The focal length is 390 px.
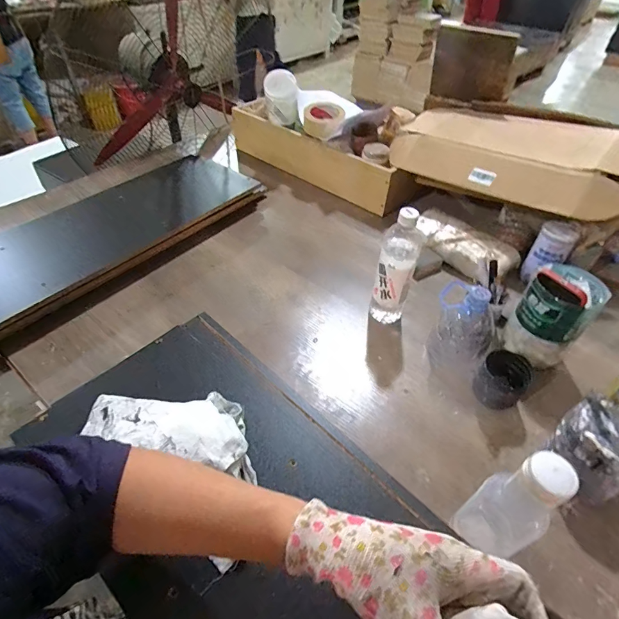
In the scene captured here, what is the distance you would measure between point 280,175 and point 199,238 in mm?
360

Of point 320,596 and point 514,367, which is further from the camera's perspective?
point 514,367

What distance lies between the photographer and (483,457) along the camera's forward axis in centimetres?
56.6

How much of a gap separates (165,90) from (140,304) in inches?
32.95

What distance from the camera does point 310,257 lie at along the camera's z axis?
88.4 cm

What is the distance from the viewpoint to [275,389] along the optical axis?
1.758 ft

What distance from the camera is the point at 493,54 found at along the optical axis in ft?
3.358

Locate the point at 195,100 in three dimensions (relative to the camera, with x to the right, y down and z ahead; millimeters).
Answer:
(-378, -694, 1291)

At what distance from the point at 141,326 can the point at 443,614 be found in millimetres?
655

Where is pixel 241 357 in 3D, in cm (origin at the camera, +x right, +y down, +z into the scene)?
(-9.8, 6.9, 56.3)

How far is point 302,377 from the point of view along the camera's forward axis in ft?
2.121

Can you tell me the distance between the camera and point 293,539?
9.78 inches

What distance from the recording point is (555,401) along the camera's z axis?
63.0 cm

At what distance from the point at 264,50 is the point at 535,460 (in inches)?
91.14

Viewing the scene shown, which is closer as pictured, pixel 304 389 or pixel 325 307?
pixel 304 389

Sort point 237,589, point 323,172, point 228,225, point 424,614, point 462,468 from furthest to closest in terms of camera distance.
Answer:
point 323,172 > point 228,225 > point 462,468 > point 237,589 > point 424,614

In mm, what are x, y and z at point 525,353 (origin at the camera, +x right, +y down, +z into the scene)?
(368, 75, 662)

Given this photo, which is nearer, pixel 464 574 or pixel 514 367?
pixel 464 574

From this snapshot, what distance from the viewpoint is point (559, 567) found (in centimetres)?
47.4

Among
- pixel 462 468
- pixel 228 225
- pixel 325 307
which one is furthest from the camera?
pixel 228 225

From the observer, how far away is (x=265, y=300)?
2.547ft

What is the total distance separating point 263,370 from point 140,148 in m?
1.097

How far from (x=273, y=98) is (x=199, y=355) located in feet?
2.728
